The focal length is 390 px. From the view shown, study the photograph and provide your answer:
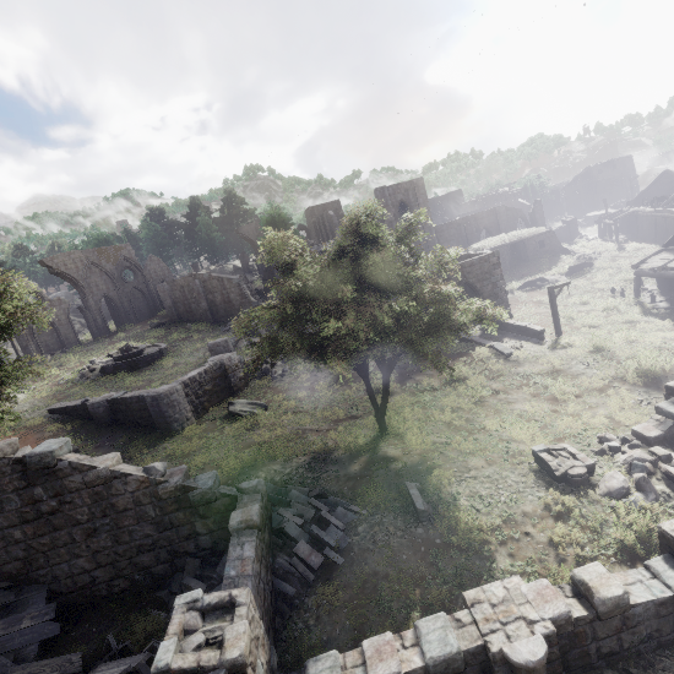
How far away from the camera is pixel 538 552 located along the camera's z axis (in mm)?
10505

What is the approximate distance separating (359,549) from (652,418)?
11134mm

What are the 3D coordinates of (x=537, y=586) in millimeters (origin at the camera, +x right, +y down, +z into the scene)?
(4093, 5057, 8089)

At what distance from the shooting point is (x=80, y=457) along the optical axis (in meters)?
11.4

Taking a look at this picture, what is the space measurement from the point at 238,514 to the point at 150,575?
11.9 feet

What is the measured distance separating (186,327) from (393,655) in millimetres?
38964

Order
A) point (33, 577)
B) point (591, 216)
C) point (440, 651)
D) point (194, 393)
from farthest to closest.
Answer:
1. point (591, 216)
2. point (194, 393)
3. point (33, 577)
4. point (440, 651)

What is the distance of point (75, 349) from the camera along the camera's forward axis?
40.1 meters

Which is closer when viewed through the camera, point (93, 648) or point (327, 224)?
point (93, 648)

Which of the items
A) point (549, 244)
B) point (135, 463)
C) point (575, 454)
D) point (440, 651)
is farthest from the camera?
point (549, 244)

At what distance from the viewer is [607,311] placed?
2732cm

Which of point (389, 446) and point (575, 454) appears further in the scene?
point (389, 446)

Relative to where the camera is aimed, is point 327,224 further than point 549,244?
Yes

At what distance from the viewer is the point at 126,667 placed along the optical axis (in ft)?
28.6

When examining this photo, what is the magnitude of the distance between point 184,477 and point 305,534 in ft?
13.0

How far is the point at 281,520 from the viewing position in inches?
484

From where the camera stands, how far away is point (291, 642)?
9459 millimetres

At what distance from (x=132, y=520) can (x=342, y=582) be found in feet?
20.0

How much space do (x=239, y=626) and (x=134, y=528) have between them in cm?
598

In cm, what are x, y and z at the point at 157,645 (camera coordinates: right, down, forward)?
(-415, 714, 966)

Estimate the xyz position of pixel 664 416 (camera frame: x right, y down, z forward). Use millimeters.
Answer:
(11332, 2706, 13257)

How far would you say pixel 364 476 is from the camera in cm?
1479

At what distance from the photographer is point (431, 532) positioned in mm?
11845
